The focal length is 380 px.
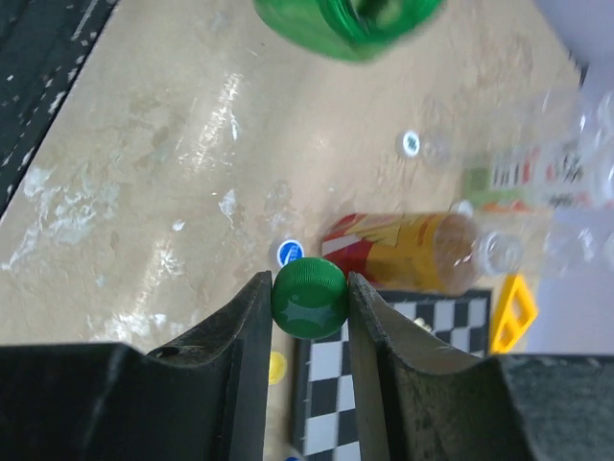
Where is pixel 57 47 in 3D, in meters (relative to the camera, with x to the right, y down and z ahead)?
(-0.181, -0.132, 0.262)

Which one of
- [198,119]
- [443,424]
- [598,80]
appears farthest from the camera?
[598,80]

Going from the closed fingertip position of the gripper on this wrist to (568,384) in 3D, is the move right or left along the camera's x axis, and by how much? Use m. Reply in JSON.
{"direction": "right", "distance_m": 0.023}

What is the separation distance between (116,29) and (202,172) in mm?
123

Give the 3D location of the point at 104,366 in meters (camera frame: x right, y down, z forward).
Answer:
(-0.020, 0.013, 0.036)

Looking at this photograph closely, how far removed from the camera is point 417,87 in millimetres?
472

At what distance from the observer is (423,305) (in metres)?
0.448

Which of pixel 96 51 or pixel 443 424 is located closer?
pixel 443 424

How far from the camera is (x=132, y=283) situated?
0.293 meters

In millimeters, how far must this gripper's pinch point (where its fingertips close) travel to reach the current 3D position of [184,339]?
72

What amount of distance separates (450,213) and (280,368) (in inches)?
8.24

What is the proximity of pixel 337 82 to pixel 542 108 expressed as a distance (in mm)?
206

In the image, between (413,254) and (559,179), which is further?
(559,179)

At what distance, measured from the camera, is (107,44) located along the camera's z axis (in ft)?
0.925

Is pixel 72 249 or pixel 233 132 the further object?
pixel 233 132

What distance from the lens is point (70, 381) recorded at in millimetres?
33

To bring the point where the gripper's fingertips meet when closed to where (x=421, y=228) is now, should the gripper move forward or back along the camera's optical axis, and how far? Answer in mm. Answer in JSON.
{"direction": "forward", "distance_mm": 141}

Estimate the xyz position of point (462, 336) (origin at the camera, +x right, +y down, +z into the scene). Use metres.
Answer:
(0.194, 0.131, 0.492)

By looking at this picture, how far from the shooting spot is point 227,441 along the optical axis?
73mm

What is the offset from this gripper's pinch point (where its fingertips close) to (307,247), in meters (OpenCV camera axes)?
(-0.006, -0.007, 0.232)

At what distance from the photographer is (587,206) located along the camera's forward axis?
41.4cm

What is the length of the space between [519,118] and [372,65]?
16.9 centimetres

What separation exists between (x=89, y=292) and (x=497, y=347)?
0.528 m

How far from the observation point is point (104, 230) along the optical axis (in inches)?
11.09

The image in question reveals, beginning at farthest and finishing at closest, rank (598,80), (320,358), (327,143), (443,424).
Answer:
(598,80) > (327,143) > (320,358) > (443,424)

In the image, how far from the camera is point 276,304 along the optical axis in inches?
5.29
